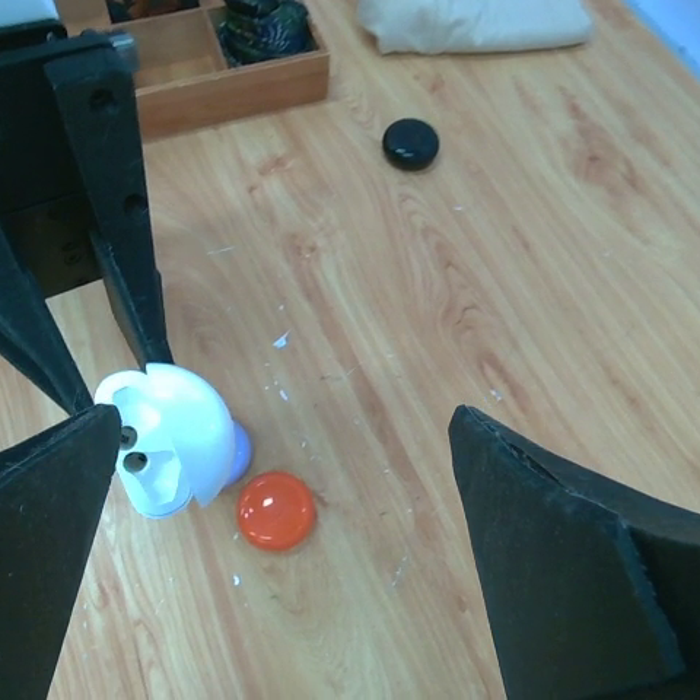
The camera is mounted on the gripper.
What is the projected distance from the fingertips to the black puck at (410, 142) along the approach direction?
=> 0.361 m
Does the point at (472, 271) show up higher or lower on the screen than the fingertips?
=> higher
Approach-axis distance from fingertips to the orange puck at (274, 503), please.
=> 0.073 m
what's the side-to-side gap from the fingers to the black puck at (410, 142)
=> 0.093 m right
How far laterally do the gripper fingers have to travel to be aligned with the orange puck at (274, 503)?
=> 0.014 m left
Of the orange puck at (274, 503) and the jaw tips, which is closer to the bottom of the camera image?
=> the orange puck at (274, 503)
